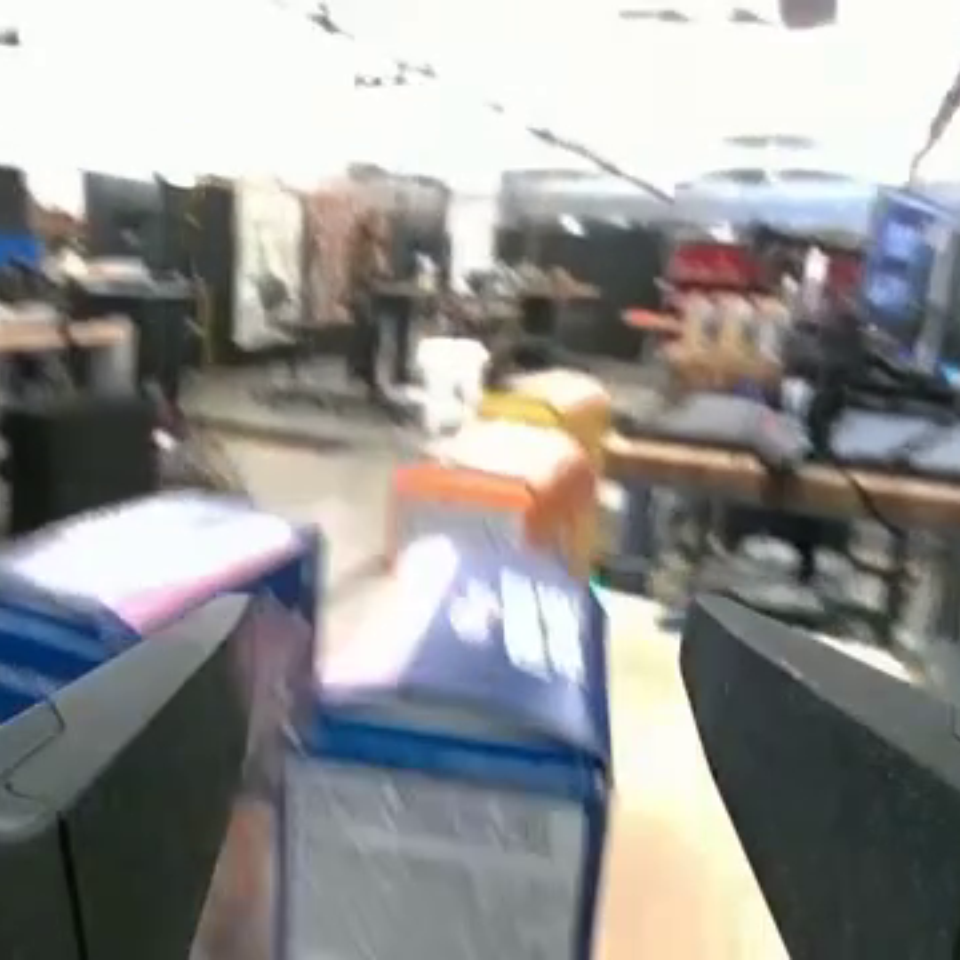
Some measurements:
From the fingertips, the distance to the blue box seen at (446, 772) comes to 0.7 in.
